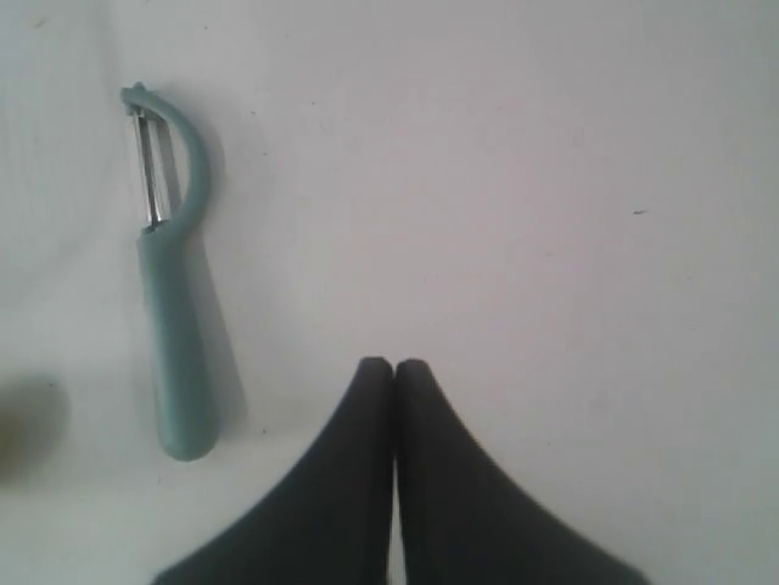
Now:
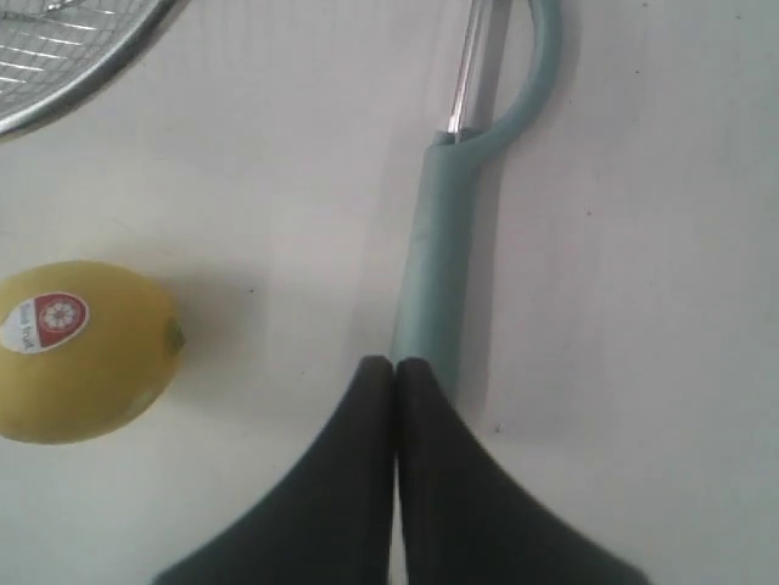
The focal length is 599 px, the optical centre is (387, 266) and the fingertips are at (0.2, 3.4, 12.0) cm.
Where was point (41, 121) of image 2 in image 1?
out of view
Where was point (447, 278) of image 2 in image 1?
[177, 325]
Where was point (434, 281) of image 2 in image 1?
[168, 330]
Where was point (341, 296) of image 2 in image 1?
[120, 366]
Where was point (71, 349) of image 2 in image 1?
out of view
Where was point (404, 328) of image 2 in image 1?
[157, 376]
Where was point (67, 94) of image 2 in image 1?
out of view
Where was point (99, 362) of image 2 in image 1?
out of view
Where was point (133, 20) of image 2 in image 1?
out of view
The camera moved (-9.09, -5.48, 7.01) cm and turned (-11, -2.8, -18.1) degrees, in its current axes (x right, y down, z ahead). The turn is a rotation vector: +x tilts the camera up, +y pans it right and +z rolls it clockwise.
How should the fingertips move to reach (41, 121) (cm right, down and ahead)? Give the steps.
Match in image 1: out of view, so can't triangulate
Depth ≈ 15.0 cm
Right of the camera = (x - centre x) × depth / focal length = (41 - 387) × 15.0 / 599 = -8.7 cm
Down from the camera = (y - centre y) × depth / focal length = (121 - 266) × 15.0 / 599 = -3.6 cm
Offset = (right, down, depth) - fingertips = (-8.7, -3.6, 15.0) - (0.2, 3.4, 12.0) = (-8.9, -7.0, 3.0) cm
Between the fingers? no
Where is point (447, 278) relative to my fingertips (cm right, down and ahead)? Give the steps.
Match in image 1: (177, 325)
Lens distortion: small
Corrected for the turn = (177, 325) rotated by (11, 2.8, 18.1) degrees = (217, 148)
Disparity in x = 217 - 447 = -230 px
Pixels from centre = 217 - 387 = -170 px
Depth = (focal length × move right - pixels from centre × move ahead) / disparity = (599 × (-9.09) - (-170) × 7.01) / (-230) = (-5444.91 - (-1191.7)) / (-230) = -4253.21 / (-230) = 18.5 cm
Right of the camera = (x - centre x) × depth / focal length = (447 - 387) × 18.5 / 599 = 1.9 cm
Down from the camera = (y - centre y) × depth / focal length = (278 - 266) × 18.5 / 599 = 0.4 cm
Offset = (right, down, depth) - fingertips = (1.9, 0.4, 18.5) - (0.2, 3.4, 12.0) = (1.7, -3.0, 6.5) cm
Between the fingers? no
